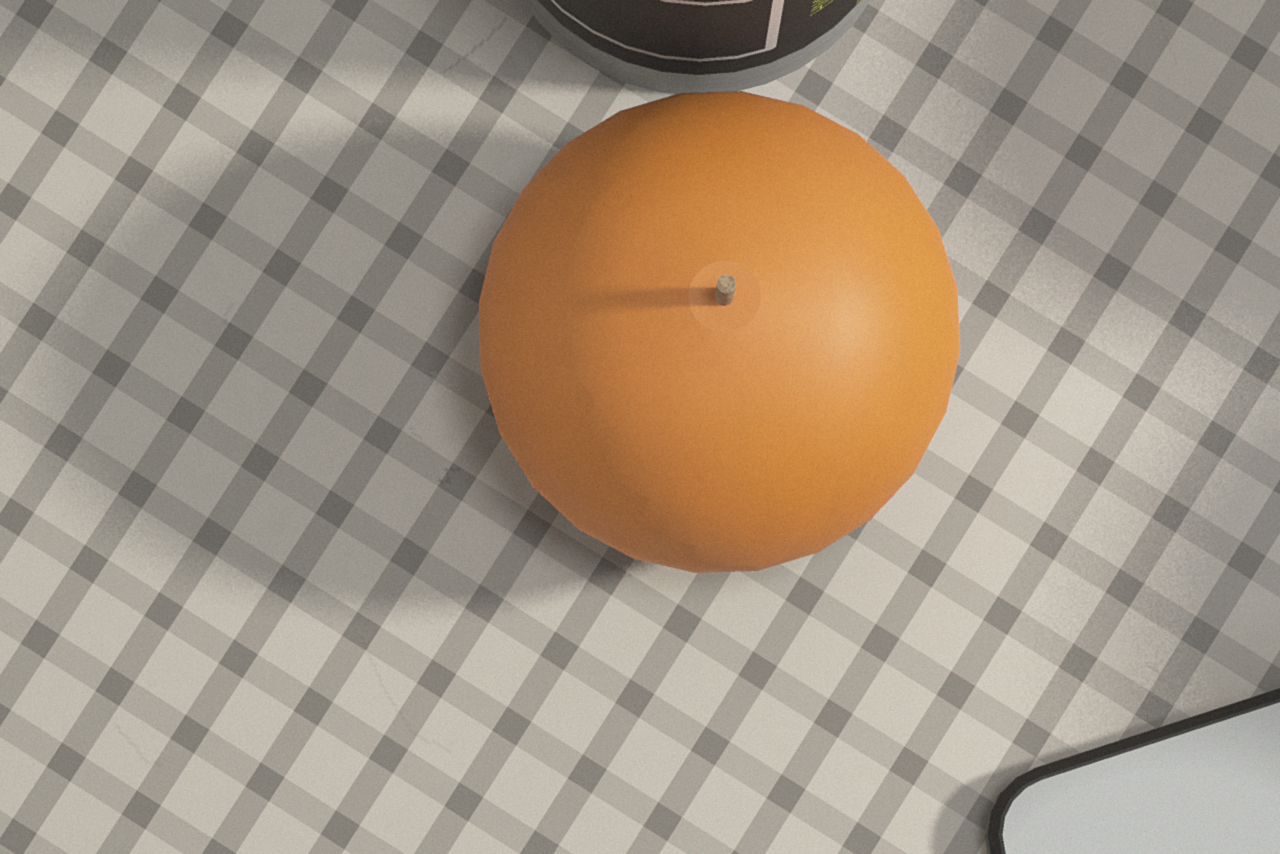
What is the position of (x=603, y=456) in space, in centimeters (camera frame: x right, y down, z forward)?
(-0.5, 0.4, 63.2)

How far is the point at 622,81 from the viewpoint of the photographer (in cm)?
69.1

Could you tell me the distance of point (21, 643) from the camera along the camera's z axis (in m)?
0.680

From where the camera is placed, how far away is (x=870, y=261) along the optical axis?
63.1 cm

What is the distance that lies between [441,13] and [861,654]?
0.367ft

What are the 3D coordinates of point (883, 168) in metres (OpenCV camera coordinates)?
(0.033, -0.035, 0.645)

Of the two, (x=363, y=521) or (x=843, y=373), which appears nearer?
(x=843, y=373)

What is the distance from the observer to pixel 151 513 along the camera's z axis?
2.239 ft

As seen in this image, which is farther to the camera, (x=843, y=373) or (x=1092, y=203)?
(x=1092, y=203)

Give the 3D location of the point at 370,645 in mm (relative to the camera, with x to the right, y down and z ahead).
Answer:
(-39, 31, 680)

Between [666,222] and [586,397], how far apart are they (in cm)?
2.6

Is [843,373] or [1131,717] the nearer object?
[843,373]

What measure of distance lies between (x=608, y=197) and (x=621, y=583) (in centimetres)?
7.2

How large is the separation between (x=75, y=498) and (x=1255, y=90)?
0.182 m

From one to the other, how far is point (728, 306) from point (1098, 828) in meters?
0.100

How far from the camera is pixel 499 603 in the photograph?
0.681 meters

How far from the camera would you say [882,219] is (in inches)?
25.03

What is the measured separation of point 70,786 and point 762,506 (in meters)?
0.115

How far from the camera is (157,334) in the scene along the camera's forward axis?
686 millimetres

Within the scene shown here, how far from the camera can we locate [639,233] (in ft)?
2.061

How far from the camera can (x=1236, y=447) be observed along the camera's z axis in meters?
0.685
